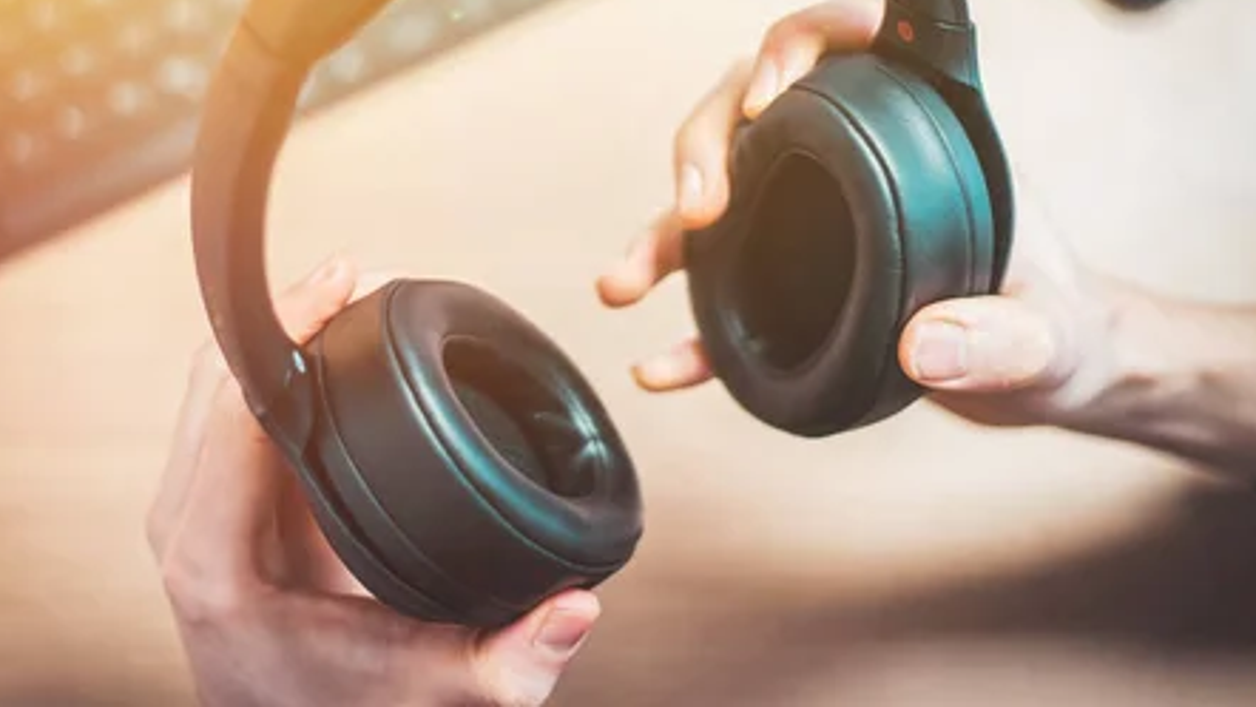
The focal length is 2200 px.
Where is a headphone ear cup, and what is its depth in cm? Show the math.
Location: (839, 245)
Endpoints: (768, 421), (905, 69)
Apparent span = √((905 - 768)² + (421 - 69)²) = 378 px
Actual span ≈ 9.8 cm
Distance = focal length × actual span / apparent span = 2200 × 9.8 / 378 = 57.0 cm
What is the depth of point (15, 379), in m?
0.672
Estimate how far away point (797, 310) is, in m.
0.618
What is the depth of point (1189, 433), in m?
0.685
